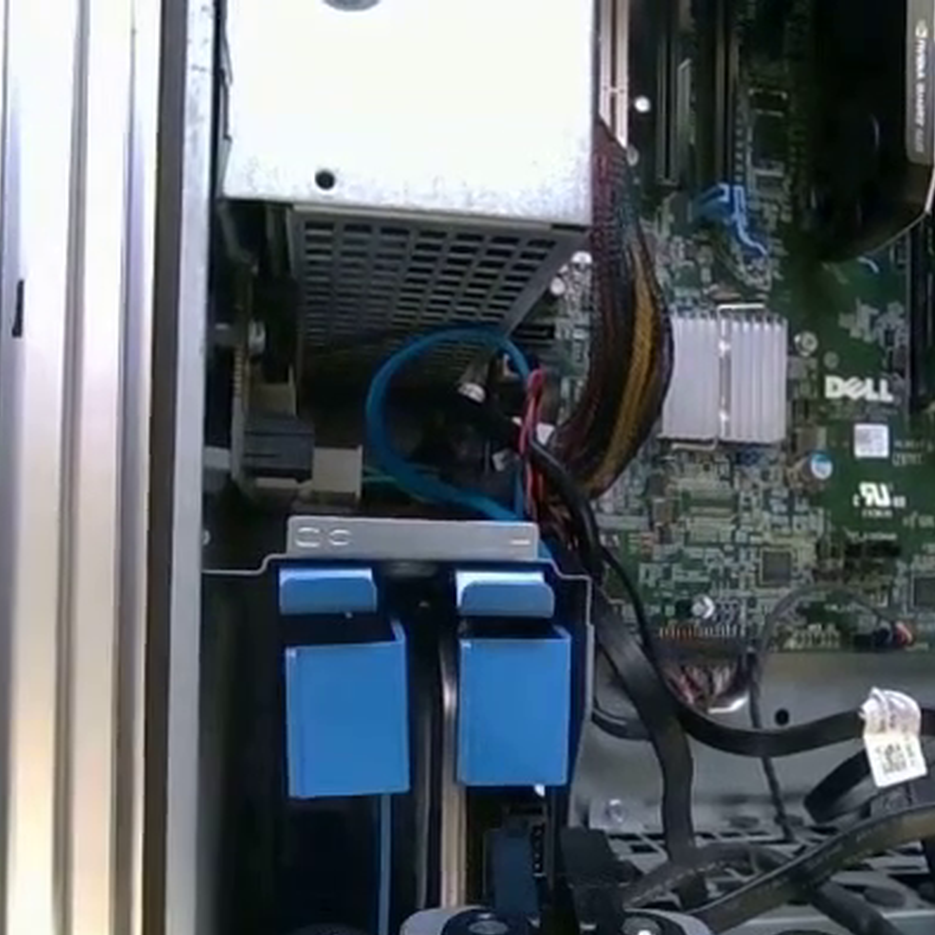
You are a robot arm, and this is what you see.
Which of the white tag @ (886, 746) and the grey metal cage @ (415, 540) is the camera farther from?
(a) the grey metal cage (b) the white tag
b
